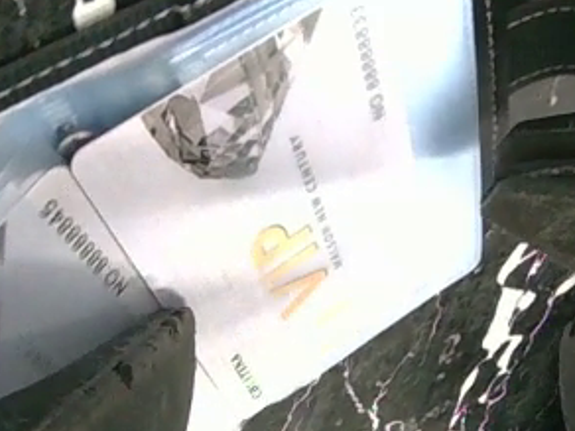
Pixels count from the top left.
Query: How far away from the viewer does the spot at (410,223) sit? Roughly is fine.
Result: It's roughly 0.17m from the lens.
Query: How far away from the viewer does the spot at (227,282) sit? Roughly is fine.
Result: It's roughly 0.16m from the lens.
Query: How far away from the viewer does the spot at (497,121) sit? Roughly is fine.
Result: It's roughly 0.17m from the lens.
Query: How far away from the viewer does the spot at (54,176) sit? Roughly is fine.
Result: It's roughly 0.12m from the lens.
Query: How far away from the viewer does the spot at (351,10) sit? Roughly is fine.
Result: It's roughly 0.13m from the lens.
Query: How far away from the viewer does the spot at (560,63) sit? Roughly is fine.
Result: It's roughly 0.17m from the lens.
